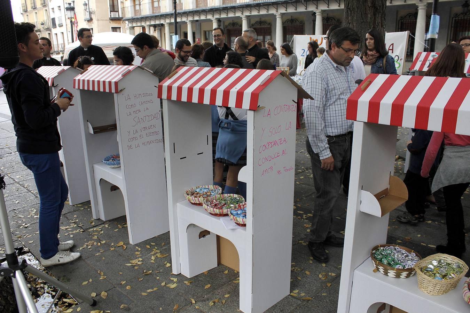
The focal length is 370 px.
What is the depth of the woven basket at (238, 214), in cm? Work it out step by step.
Endpoints: (243, 202), (243, 227)
Actual span ≈ 17.4 cm
Span in pixels = 227 − 202 = 25 px
Depth = focal length × actual span / span in pixels = 370 × 17.4 / 25 = 257.5 cm
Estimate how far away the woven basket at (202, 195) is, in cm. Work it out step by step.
Endpoints: (188, 201), (218, 186)
Actual span ≈ 28.2 cm
Span in pixels = √((218 − 188)² + (201 − 186)²) = 34 px
Depth = focal length × actual span / span in pixels = 370 × 28.2 / 34 = 306.9 cm
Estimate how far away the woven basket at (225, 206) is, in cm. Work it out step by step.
Endpoints: (202, 207), (244, 201)
Actual span ≈ 32.3 cm
Span in pixels = √((244 − 202)² + (207 − 201)²) = 42 px
Depth = focal length × actual span / span in pixels = 370 × 32.3 / 42 = 284.5 cm
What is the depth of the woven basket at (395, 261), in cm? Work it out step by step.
Endpoints: (370, 253), (415, 265)
Actual span ≈ 25.0 cm
Span in pixels = √((415 − 370)² + (265 − 253)²) = 47 px
Depth = focal length × actual span / span in pixels = 370 × 25.0 / 47 = 196.8 cm
